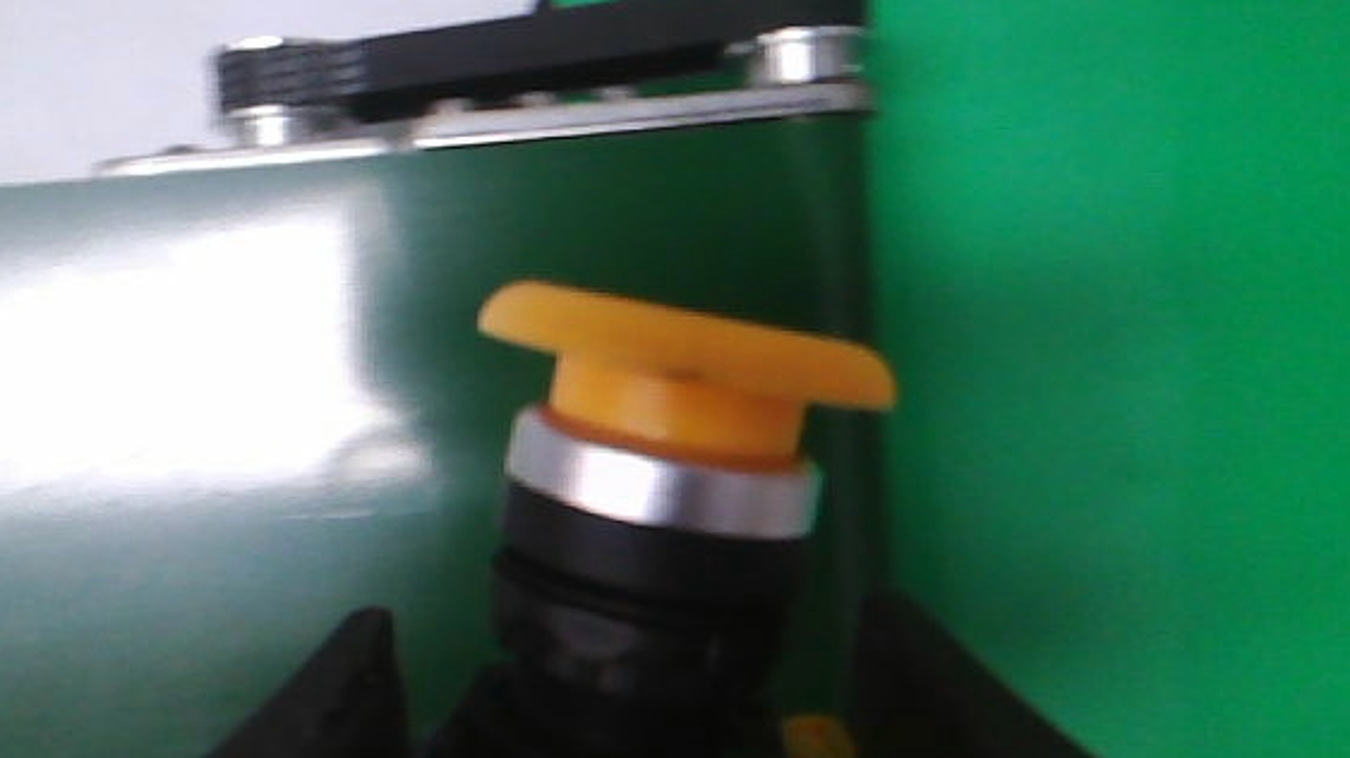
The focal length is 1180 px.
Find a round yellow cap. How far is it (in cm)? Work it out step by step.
Pixel: (658, 377)
Edge pixels: (668, 454), (696, 313)
Size in the image = √((696 - 668)² + (454 - 313)²) = 144 px
True size ≈ 1.3 cm
Distance = focal length × true size / size in the image = 1180 × 1.3 / 144 = 10.7 cm
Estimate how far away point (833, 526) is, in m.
0.204
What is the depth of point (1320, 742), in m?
0.261
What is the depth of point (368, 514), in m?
0.197
